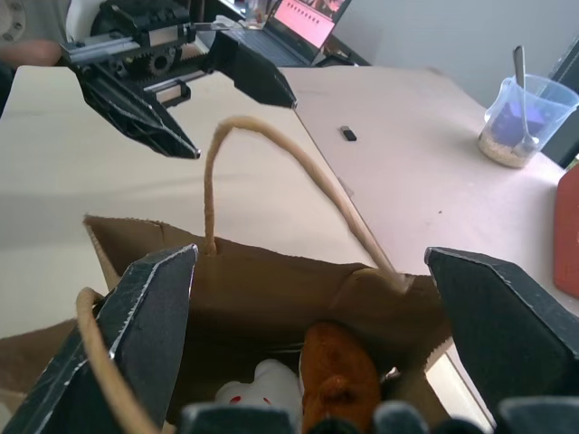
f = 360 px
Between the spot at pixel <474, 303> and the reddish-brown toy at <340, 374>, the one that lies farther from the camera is the reddish-brown toy at <340, 374>.
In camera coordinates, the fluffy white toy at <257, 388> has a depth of 20.8 cm.
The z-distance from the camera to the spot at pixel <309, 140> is 48.7 cm.
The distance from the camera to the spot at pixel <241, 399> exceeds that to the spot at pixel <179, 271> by 11.6 cm.
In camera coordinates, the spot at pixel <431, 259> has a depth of 10.2 cm.
